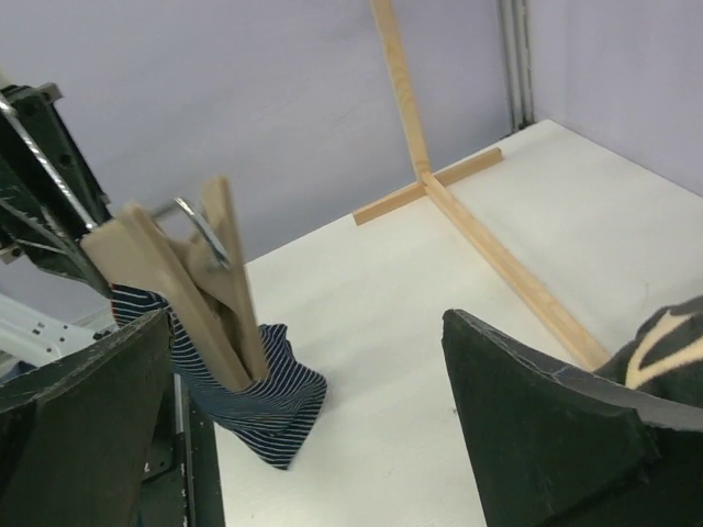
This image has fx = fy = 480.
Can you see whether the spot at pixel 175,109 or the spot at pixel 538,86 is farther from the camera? The spot at pixel 538,86 lies farther out.
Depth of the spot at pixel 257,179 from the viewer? Roughly 84.1 cm from the viewpoint.
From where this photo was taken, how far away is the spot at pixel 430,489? Somewhere near 48.0 cm.
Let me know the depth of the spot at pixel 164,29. Maybe 66.2 cm.
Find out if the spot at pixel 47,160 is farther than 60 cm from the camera No
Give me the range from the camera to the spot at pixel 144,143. Roughly 74.1 cm.
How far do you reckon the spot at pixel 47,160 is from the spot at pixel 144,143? Close to 52.7 cm.
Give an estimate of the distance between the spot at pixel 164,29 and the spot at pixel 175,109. ~11.6 cm
